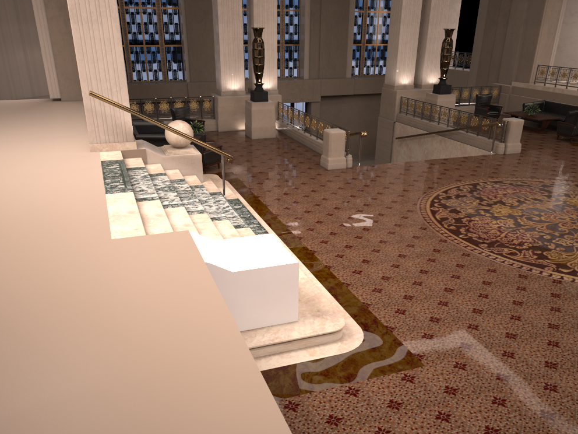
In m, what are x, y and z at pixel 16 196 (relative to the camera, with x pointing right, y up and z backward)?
(-3.34, 0.24, -6.37)

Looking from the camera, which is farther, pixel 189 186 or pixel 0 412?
pixel 189 186

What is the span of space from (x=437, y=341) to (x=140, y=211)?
12.4 feet

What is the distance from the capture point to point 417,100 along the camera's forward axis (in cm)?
1751

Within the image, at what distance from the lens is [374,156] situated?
25.9m

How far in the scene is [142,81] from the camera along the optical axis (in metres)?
21.6

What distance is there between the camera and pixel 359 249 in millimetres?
7342

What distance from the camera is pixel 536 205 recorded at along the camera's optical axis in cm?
931

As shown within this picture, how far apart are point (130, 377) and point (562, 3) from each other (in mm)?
20477

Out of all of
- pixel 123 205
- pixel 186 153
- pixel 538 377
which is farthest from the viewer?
pixel 186 153

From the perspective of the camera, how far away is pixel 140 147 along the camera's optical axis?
9.02 meters

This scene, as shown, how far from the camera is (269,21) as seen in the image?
15.4 meters

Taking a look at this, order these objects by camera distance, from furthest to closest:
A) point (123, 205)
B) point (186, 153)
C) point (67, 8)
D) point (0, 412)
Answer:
point (67, 8)
point (186, 153)
point (123, 205)
point (0, 412)

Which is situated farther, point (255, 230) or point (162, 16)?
point (162, 16)

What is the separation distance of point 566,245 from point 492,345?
3313mm

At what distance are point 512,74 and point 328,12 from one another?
8.16m

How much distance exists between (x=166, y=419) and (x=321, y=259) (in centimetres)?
449

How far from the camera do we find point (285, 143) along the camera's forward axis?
46.3ft

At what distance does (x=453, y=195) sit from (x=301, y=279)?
488 cm

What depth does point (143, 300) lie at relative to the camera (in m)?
3.95

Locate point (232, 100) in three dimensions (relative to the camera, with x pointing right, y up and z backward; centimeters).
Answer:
(-165, 337, -1542)

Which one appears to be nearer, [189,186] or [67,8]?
[189,186]

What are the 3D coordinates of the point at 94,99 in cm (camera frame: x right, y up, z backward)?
(-309, 185, -844)
